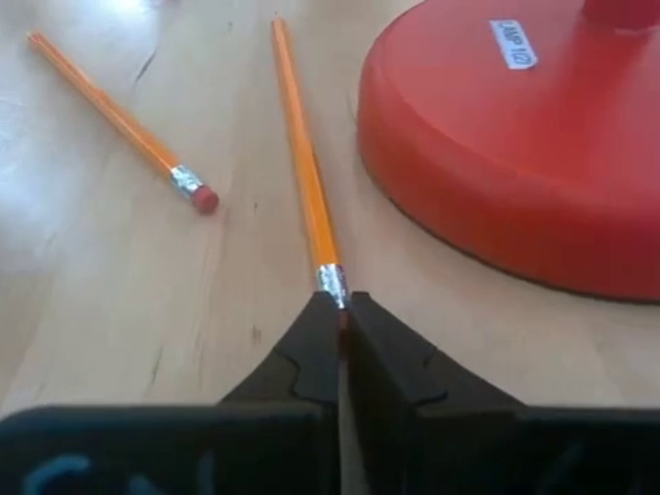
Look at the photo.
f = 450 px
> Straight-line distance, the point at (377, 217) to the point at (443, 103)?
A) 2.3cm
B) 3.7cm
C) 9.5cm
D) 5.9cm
B
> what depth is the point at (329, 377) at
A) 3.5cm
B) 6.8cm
B
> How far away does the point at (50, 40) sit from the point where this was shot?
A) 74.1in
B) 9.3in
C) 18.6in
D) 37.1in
B
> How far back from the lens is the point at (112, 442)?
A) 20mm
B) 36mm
B
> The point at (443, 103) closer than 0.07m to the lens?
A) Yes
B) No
B
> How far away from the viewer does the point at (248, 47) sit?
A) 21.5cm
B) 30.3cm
A
